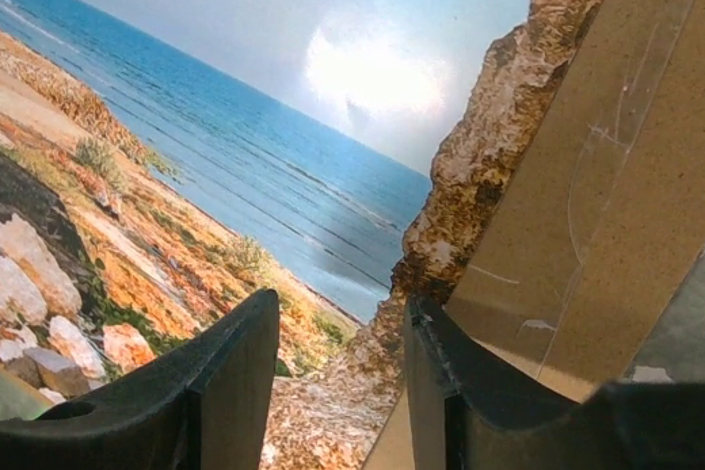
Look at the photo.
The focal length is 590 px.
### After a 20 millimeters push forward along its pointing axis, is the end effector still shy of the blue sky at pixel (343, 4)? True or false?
true

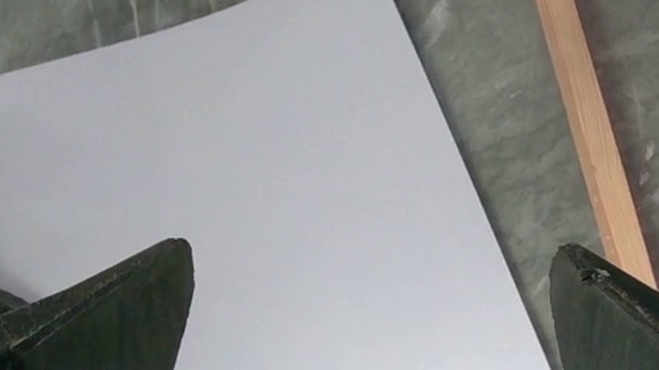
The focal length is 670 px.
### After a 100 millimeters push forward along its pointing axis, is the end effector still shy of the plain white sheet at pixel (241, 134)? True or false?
true

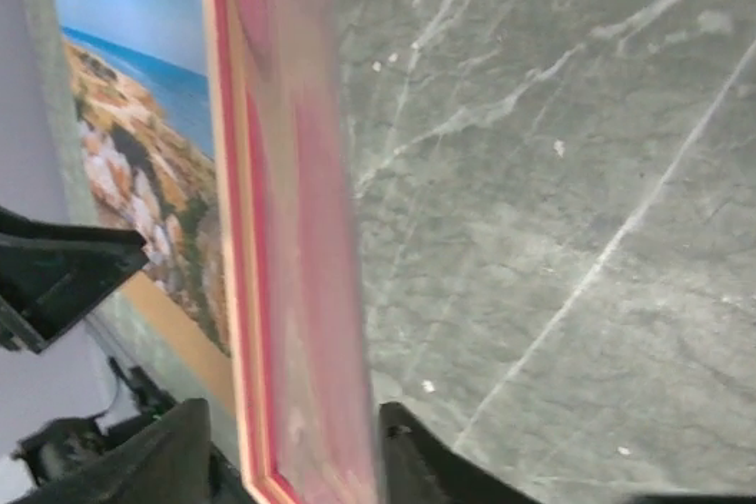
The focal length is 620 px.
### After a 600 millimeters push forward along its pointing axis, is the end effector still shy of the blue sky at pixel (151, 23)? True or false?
false

